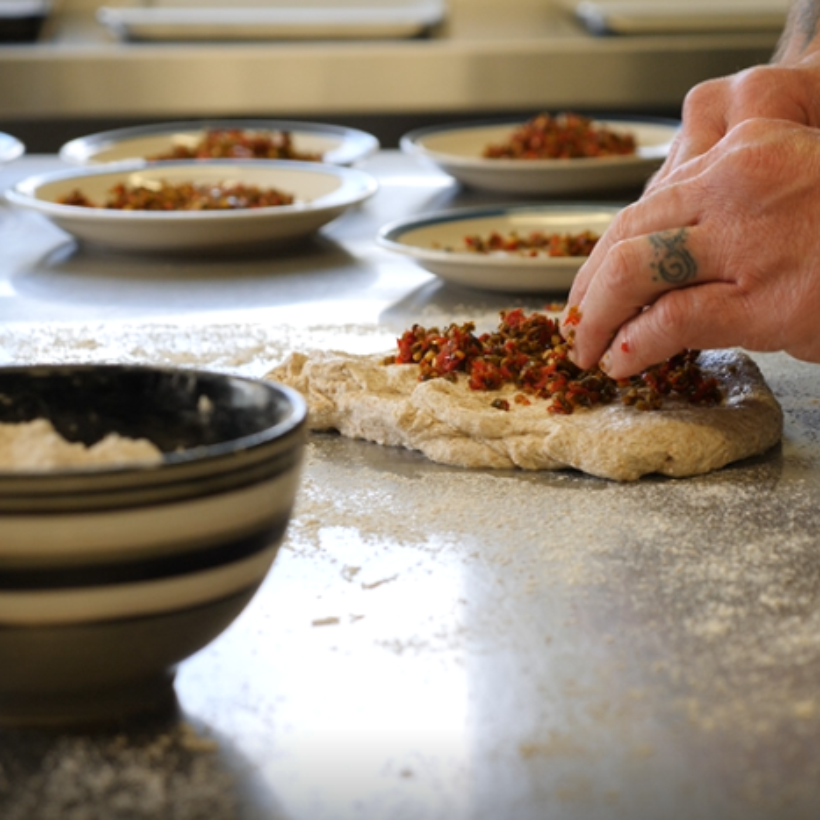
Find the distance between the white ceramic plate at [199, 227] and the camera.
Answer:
102.4cm, roughly.
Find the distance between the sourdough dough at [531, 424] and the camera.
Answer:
73.3cm, roughly.
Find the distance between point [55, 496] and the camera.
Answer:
51.2cm, roughly.
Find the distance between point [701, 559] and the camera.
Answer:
64.1cm, roughly.
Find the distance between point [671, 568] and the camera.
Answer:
63.5cm, roughly.
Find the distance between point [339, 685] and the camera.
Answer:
56.9cm, roughly.
